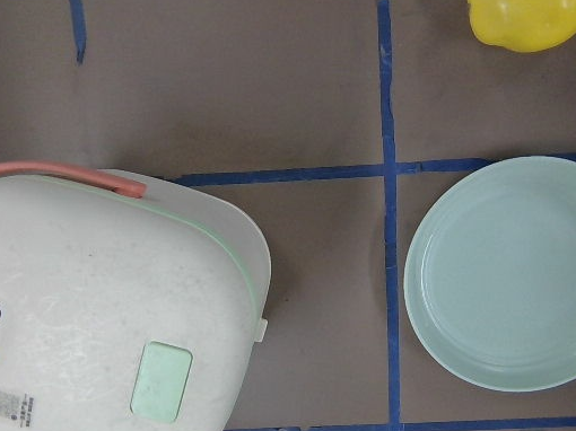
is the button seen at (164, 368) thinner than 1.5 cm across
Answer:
No
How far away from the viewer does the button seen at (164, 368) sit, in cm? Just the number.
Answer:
27.9
